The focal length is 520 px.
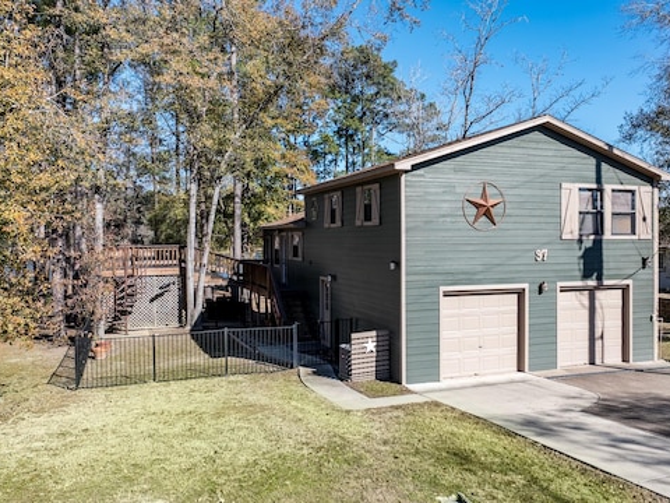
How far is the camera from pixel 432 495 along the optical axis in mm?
5858

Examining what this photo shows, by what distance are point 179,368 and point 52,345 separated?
20.2 feet

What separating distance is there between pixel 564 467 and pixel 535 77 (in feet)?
70.2

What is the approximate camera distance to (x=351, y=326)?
13172 mm

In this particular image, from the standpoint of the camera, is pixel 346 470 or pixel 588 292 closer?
pixel 346 470

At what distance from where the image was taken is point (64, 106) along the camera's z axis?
17002 mm

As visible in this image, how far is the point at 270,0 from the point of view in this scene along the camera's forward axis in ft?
64.6

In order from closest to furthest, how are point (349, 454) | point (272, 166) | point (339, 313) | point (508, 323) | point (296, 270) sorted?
1. point (349, 454)
2. point (508, 323)
3. point (339, 313)
4. point (296, 270)
5. point (272, 166)

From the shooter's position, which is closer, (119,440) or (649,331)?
(119,440)

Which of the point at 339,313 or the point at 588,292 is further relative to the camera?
the point at 339,313

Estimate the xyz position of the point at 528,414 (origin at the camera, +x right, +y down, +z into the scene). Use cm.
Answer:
(330, 277, 870)

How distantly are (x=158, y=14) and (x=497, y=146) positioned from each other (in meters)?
13.8

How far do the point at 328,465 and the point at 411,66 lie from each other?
2470 centimetres

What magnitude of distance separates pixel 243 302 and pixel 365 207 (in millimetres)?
11137

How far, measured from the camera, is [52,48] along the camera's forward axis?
1785 centimetres

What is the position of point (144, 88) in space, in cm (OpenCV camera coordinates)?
(-685, -589, 1956)

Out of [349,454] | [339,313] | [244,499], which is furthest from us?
[339,313]

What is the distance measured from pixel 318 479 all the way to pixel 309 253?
11.1 meters

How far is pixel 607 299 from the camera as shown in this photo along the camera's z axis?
12.2m

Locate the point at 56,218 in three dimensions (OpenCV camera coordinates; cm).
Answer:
(-622, -74, 1230)

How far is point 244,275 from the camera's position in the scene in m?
20.9

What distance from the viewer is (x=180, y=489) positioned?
6312mm

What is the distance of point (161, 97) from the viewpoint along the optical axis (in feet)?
61.2
